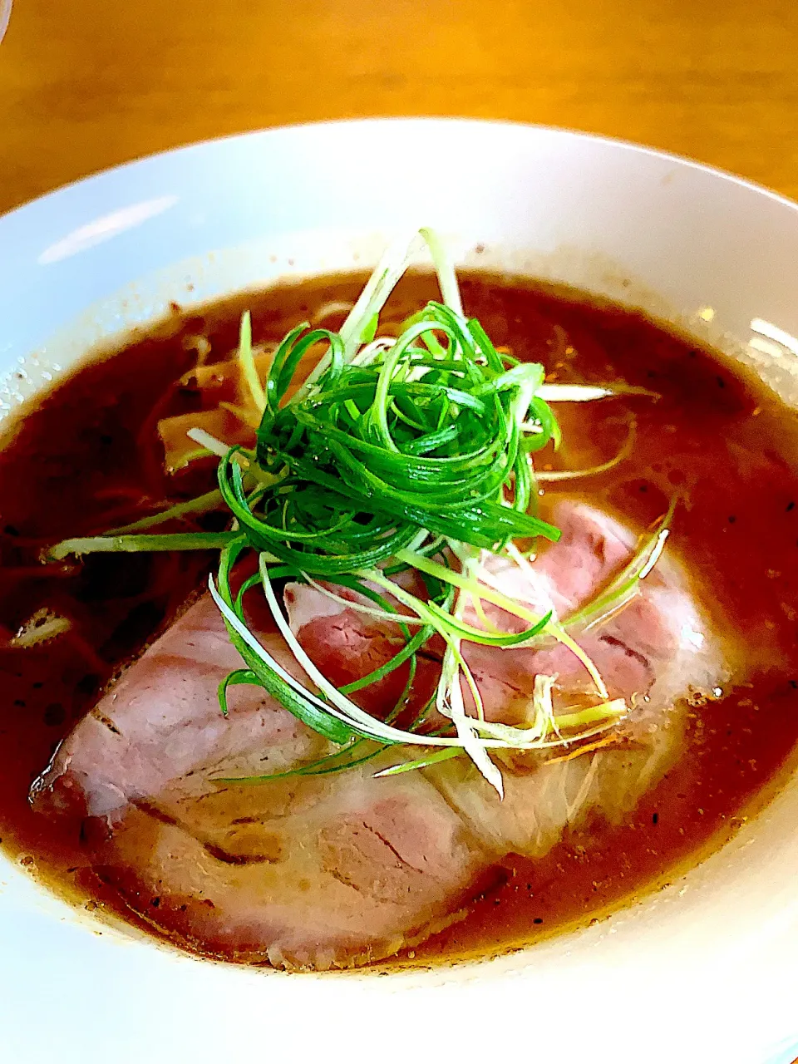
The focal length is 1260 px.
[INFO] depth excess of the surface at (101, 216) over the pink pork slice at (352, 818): 5.2 centimeters
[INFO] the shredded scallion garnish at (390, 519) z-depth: 21.1 centimeters
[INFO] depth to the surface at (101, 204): 26.8 centimeters
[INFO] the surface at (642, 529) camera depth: 24.4 centimeters
